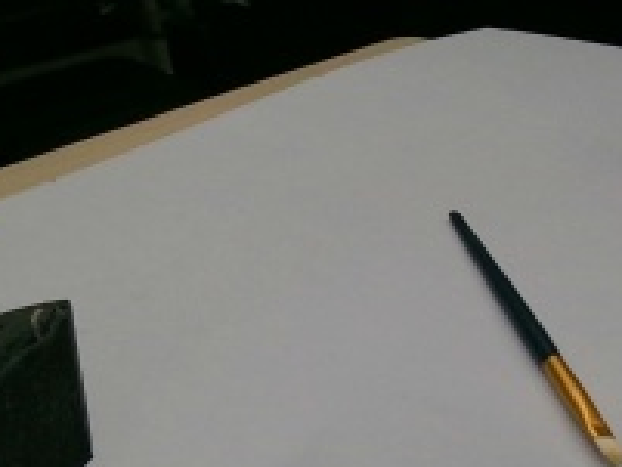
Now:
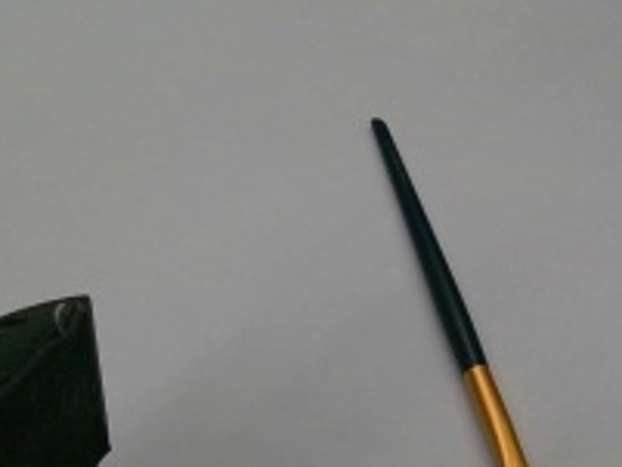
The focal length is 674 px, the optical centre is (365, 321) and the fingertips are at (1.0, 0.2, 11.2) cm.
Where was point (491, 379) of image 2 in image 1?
[565, 365]
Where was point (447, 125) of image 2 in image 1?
[511, 214]
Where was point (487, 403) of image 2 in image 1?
[564, 380]
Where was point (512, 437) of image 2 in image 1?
[587, 400]
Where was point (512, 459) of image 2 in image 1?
[589, 414]
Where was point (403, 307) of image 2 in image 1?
[486, 326]
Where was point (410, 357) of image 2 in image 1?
[494, 357]
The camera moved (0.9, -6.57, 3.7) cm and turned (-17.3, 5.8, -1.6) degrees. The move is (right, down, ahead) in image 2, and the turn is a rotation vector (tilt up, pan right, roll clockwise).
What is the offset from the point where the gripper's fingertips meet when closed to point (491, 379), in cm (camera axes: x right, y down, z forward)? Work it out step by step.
Match in image 1: (565, 365)
Lens distortion: small
With the camera's turn undone = (565, 365) rotated by (17.3, -5.8, 1.6) degrees = (498, 164)
Parallax in y = 164 − 379 = -215 px
Pixels from centre = 164 − 321 = -157 px
Depth = (focal length × move down − pixels from centre × move ahead) / parallax = (674 × (-6.57) − (-157) × 3.7) / (-215) = (-4428.18 − (-580.9)) / (-215) = -3847.28 / (-215) = 17.9 cm
Right of the camera = (x − centre x) × depth / focal length = (491 − 365) × 17.9 / 674 = 3.3 cm
Down from the camera = (y − centre y) × depth / focal length = (379 − 321) × 17.9 / 674 = 1.5 cm
From the fingertips = (right, down, depth) − fingertips = (3.3, 1.5, 17.9) − (1.0, 0.2, 11.2) = (2.3, 1.3, 6.7) cm
Between the fingers? no
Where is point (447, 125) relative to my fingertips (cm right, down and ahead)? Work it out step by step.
Match in image 1: (511, 214)
Lens distortion: small
With the camera's turn undone = (511, 214) rotated by (17.3, -5.8, 1.6) degrees = (457, -5)
Parallax in y = -5 − 125 = -130 px
Pixels from centre = -5 − 321 = -326 px
Depth = (focal length × move down − pixels from centre × move ahead) / parallax = (674 × (-6.57) − (-326) × 3.7) / (-130) = (-4428.18 − (-1206.2)) / (-130) = -3221.98 / (-130) = 24.8 cm
Right of the camera = (x − centre x) × depth / focal length = (447 − 365) × 24.8 / 674 = 3.0 cm
Down from the camera = (y − centre y) × depth / focal length = (125 − 321) × 24.8 / 674 = -7.2 cm
From the fingertips = (right, down, depth) − fingertips = (3.0, -7.2, 24.8) − (1.0, 0.2, 11.2) = (2.0, -7.4, 13.6) cm
Between the fingers? no
